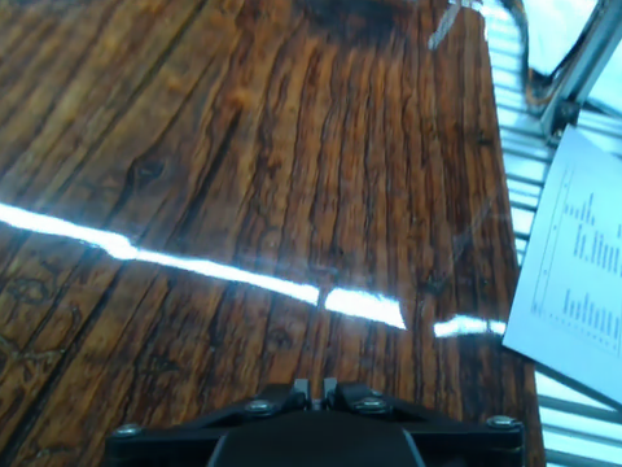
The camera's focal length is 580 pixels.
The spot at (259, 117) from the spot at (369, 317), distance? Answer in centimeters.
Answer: about 23.4 centimeters
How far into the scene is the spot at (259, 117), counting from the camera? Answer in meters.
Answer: about 0.560 meters
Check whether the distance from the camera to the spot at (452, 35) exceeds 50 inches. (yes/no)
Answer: no
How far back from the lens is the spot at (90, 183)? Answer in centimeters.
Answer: about 46.4 centimeters
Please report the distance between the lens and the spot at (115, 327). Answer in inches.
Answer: about 15.3 inches
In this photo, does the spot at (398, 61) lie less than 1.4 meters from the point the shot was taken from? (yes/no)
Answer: yes
